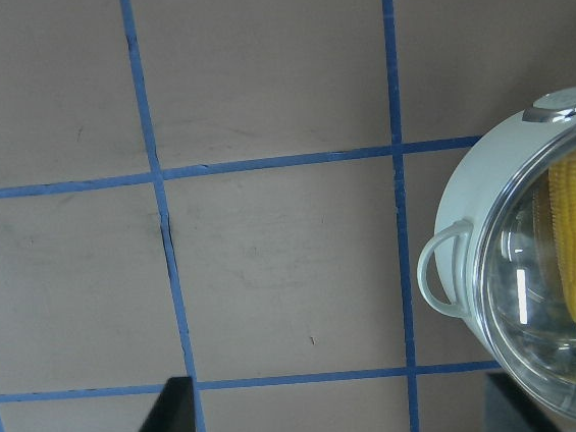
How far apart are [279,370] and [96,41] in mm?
384

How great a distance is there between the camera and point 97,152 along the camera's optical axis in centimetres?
47.8

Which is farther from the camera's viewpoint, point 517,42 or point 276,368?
point 276,368

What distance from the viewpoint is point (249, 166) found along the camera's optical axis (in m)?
0.469

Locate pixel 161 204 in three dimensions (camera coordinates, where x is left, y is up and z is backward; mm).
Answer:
(129, 12, -485)

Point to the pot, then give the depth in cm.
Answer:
(468, 195), 37.0 cm

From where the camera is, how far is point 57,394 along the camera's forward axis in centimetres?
54.8

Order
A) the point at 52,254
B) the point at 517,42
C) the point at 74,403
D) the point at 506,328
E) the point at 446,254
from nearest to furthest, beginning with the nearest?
the point at 506,328 → the point at 446,254 → the point at 517,42 → the point at 52,254 → the point at 74,403

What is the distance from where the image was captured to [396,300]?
1.605 ft

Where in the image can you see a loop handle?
(438,275)

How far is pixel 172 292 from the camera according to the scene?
50.7 cm

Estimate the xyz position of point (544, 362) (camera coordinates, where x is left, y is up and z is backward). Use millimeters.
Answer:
(-207, -118, -375)

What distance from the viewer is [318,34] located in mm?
436

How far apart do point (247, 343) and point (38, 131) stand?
306 millimetres

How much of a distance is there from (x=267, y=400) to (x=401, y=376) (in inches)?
5.91

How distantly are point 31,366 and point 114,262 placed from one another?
0.547 ft

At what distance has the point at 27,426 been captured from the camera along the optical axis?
0.561 metres

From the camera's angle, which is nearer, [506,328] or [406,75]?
[506,328]

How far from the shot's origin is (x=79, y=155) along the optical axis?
481 mm
